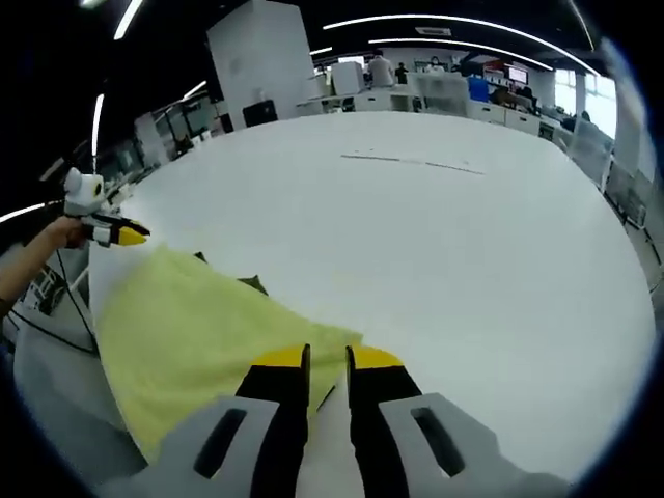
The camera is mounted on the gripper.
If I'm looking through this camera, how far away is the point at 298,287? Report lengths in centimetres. 20.4 centimeters
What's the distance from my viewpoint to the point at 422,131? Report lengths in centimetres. 52.2 centimeters
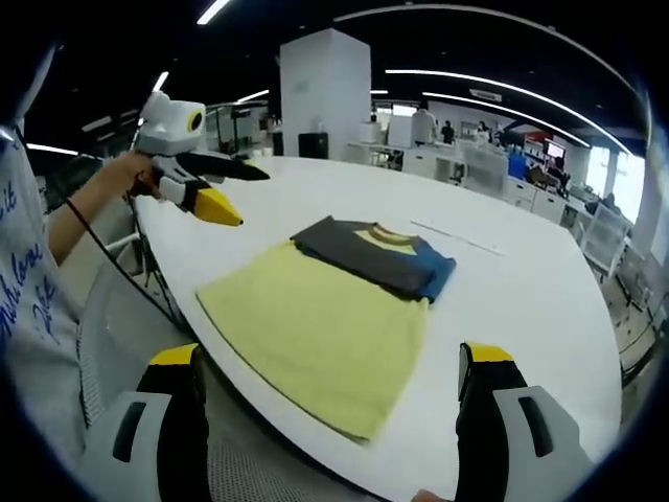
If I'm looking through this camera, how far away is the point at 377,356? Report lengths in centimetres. 26.0 centimeters
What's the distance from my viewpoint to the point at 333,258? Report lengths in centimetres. 43.8 centimeters
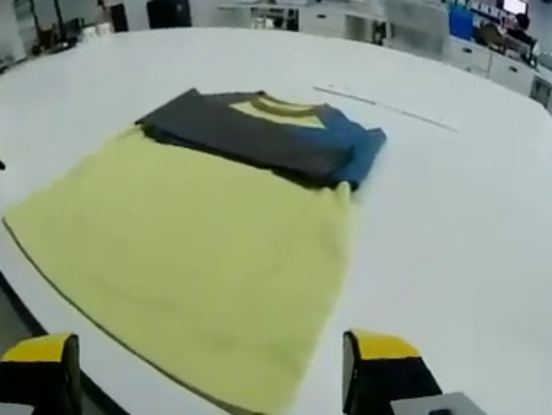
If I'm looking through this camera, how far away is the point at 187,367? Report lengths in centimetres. 18.0 centimeters
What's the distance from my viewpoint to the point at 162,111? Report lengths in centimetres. 44.5 centimeters
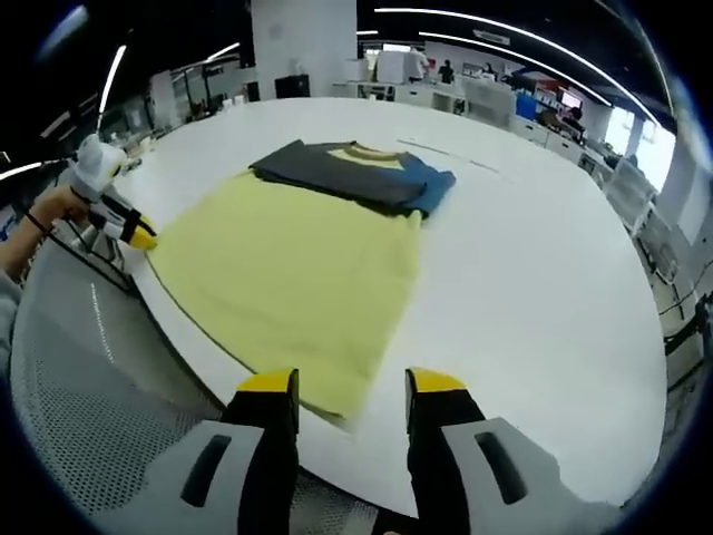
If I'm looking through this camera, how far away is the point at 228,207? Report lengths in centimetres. 31.2 centimeters
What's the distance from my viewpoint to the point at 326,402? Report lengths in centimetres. 14.7 centimeters
